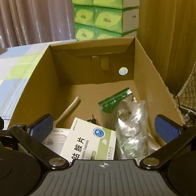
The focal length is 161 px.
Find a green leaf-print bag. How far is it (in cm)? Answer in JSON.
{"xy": [115, 100], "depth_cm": 33.3}
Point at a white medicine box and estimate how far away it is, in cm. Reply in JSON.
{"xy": [91, 141], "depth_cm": 21.5}
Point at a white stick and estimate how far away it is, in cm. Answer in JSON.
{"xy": [70, 109], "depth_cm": 35.7}
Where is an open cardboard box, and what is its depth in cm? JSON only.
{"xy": [149, 71], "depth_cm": 28.3}
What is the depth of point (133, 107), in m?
0.302
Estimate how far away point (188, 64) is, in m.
0.836
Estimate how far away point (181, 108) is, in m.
0.698
